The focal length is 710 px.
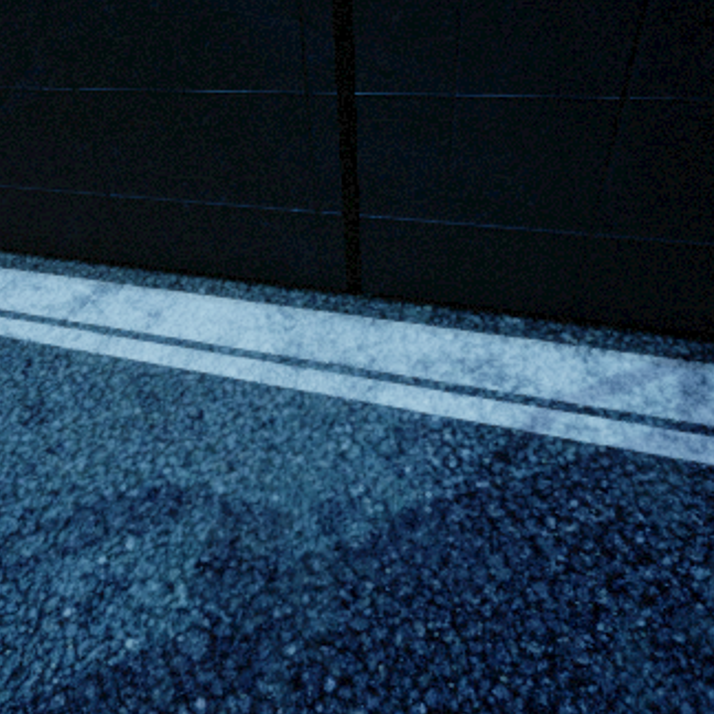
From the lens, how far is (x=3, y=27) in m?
3.90

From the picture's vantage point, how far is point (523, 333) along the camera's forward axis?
4.48 meters

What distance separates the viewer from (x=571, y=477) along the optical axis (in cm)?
374

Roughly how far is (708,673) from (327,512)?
165 centimetres

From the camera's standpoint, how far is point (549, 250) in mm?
4175

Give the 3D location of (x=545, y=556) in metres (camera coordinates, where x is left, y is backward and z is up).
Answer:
(-0.82, -3.43, -0.91)

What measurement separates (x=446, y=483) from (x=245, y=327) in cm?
169

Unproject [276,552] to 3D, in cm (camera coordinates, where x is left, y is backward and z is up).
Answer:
(41, -342, -95)

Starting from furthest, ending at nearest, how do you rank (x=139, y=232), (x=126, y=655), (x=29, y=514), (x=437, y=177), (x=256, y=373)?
(x=139, y=232), (x=256, y=373), (x=437, y=177), (x=29, y=514), (x=126, y=655)

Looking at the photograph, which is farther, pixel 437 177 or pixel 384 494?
pixel 437 177

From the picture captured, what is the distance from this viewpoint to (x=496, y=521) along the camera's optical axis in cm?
356

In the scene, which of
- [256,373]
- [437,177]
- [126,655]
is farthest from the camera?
[256,373]

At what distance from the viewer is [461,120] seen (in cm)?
375

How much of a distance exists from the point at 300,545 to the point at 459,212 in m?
2.03

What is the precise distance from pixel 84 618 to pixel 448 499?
186cm

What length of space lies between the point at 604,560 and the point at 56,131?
3.97m

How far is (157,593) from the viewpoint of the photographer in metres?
3.25

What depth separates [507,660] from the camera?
3.09 m

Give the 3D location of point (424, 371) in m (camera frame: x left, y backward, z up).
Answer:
(-0.35, -4.27, -0.09)

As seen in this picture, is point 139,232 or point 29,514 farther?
point 139,232

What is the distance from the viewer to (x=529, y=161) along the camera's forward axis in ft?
12.6

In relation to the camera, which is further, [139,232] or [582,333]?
[139,232]

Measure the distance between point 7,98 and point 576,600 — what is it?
169 inches
